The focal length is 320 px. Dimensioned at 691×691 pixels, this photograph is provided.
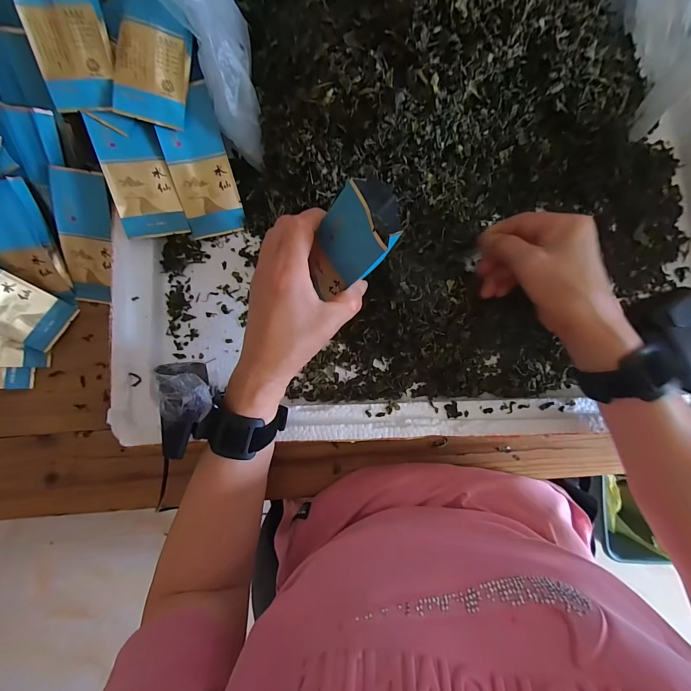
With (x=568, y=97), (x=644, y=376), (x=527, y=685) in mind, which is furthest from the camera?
(x=568, y=97)

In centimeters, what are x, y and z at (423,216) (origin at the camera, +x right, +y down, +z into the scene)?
(7.4, -12.2, 30.4)

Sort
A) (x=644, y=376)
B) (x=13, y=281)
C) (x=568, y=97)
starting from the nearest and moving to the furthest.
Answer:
(x=644, y=376)
(x=568, y=97)
(x=13, y=281)

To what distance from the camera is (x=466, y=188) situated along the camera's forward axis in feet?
1.019

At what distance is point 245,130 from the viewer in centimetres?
29.1

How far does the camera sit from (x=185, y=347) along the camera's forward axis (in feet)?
1.068

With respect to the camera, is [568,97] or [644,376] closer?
[644,376]

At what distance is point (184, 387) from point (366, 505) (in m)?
0.187

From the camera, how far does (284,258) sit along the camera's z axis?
22.9 centimetres

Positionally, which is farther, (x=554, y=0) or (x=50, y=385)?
(x=50, y=385)

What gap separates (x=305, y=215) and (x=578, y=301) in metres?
0.207

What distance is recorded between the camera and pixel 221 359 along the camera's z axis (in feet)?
1.059

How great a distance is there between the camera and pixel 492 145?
0.293 metres

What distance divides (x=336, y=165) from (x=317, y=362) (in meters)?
0.180

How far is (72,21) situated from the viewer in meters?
0.256

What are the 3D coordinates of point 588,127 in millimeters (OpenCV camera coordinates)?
(219, -197, 291)

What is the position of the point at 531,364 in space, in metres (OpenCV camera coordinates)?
(0.179, 0.019, 0.311)

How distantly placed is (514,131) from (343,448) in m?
0.341

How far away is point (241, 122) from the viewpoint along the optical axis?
285mm

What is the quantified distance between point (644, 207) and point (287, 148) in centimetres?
35.6

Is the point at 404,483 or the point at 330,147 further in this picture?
the point at 404,483

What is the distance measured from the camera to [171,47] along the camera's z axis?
272 millimetres

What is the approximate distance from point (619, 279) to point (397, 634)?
36.7cm
